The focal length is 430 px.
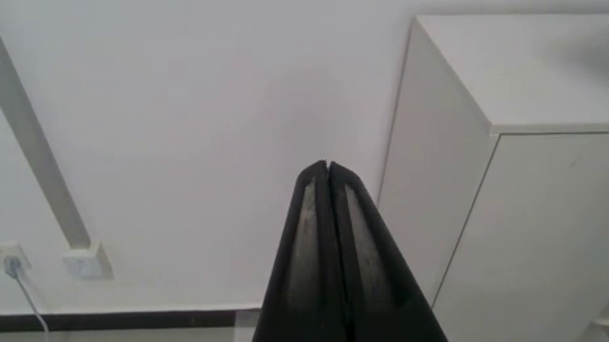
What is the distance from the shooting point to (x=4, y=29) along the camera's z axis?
52.4cm

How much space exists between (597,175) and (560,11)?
0.908ft

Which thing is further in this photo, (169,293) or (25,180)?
(169,293)

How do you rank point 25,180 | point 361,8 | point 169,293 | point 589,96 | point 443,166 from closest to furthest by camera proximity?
point 589,96 → point 443,166 → point 361,8 → point 25,180 → point 169,293

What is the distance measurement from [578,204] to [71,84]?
1.983 ft

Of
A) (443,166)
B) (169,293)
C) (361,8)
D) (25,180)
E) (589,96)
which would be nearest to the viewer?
(589,96)

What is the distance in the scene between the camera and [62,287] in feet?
2.742

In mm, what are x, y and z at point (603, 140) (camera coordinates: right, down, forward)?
(243, -25, 361)

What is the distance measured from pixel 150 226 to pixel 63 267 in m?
0.211

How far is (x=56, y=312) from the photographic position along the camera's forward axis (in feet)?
2.890

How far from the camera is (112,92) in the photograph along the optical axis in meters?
0.581

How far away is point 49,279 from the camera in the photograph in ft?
2.684

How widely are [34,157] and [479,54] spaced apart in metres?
0.597

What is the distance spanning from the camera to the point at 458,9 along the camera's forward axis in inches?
21.59

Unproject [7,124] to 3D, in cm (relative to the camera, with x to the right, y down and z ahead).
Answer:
(-41.9, -6.6, 60.1)

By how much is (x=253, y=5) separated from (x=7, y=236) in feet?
1.946

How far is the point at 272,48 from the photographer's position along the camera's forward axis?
562 millimetres

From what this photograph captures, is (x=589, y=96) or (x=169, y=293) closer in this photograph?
(x=589, y=96)

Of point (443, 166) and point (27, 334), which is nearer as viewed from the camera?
point (443, 166)

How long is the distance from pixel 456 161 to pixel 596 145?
11.1 cm

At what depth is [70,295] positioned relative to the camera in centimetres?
85.2

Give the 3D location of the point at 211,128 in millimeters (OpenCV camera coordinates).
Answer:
(-135, -61, 628)

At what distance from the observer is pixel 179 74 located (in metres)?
0.572
